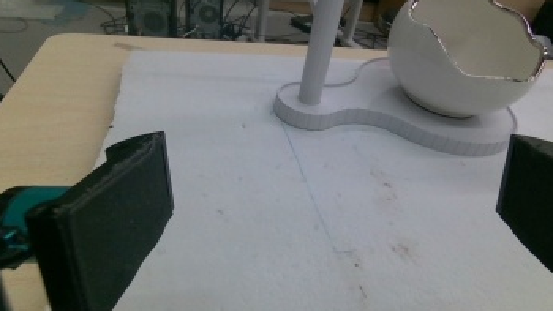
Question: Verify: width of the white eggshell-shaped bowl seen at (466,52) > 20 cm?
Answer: Nope.

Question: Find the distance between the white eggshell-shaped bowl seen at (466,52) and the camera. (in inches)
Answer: Roughly 14.5 in.

